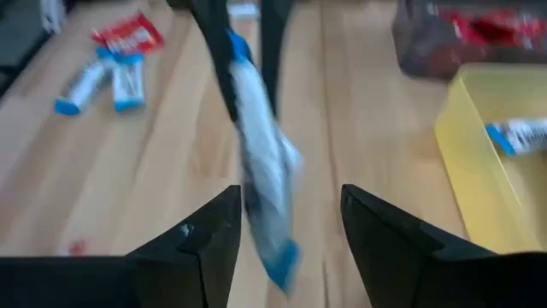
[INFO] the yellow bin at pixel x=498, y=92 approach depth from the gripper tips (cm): 17.4
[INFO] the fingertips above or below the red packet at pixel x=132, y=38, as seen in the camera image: below
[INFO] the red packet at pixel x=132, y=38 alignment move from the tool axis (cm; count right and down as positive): [-19.6, -6.8]
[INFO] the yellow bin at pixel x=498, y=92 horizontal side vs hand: right
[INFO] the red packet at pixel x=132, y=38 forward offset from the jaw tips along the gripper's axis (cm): 29.8
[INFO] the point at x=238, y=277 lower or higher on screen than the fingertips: lower
